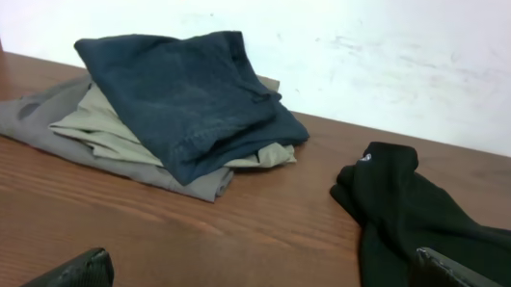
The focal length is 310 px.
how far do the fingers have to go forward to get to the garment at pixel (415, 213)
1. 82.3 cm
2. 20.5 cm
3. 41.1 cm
2

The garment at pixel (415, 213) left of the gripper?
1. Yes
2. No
2

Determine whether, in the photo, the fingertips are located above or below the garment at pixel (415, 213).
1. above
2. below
2

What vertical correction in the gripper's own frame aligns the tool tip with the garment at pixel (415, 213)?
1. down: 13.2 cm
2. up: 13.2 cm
1

